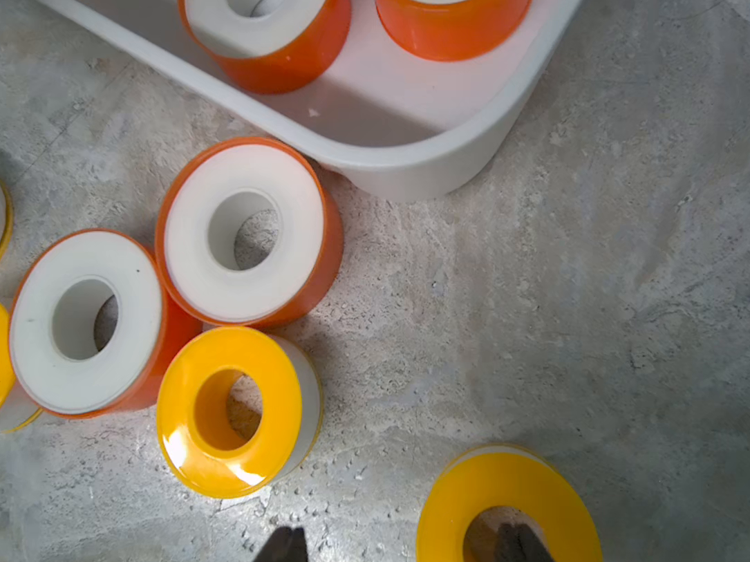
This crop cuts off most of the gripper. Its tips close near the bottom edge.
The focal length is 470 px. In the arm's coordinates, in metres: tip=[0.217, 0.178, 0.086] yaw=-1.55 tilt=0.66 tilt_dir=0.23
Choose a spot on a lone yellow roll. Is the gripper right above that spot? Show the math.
Lone yellow roll: at (574, 558)
Spot straight below the gripper: (426, 470)
Error right in the picture ≈ 0.048 m
Error up in the picture ≈ -0.017 m
Picture right, in the arm's axes = (cos(yaw), sin(yaw)) = (cos(-1.55), sin(-1.55)) = (0.021, -1.000)
Picture up, in the arm's axes = (-sin(yaw), cos(yaw)) = (1.000, 0.021)
Move = error right × picture right + error up × picture up = 0.048 × (0.021, -1.000) + (-0.017) × (1.000, 0.021) = (-0.016, -0.048) m
Target = tip + move = (0.217, 0.178) + (-0.016, -0.048) = (0.201, 0.130) m
Distance to move = √((-0.016)² + (-0.048)²) = 0.051 m
Lined up (within 0.02 m)? 0.051 ≥ 0.02, so no
